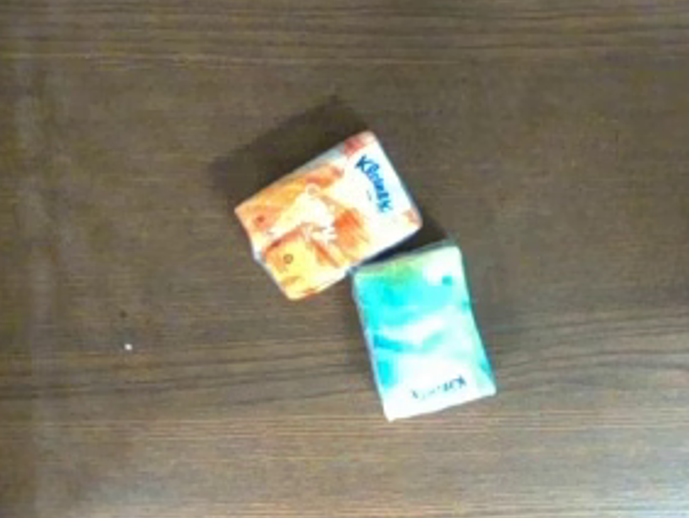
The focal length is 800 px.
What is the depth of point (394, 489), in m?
0.404
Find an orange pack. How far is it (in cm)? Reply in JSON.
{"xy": [331, 213], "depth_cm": 37.5}
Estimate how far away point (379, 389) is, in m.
0.380
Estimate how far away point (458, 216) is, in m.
0.402
